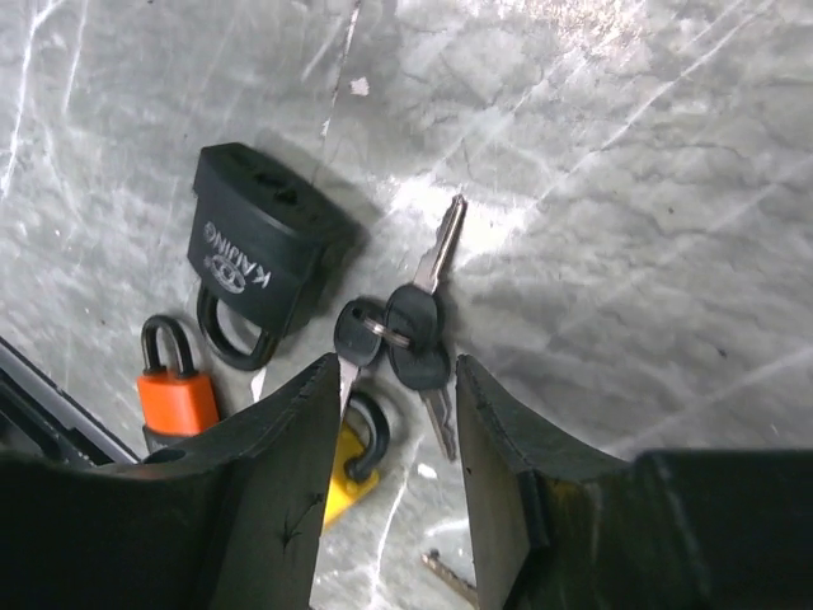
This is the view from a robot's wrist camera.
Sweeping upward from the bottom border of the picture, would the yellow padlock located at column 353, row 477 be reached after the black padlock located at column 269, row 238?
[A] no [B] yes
[A]
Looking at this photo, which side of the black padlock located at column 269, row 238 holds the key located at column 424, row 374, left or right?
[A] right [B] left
[A]
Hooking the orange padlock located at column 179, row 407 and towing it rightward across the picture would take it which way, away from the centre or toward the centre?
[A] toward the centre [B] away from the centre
[A]
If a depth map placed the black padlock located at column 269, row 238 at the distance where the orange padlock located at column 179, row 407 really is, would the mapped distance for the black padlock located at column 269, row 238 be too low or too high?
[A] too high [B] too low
[A]
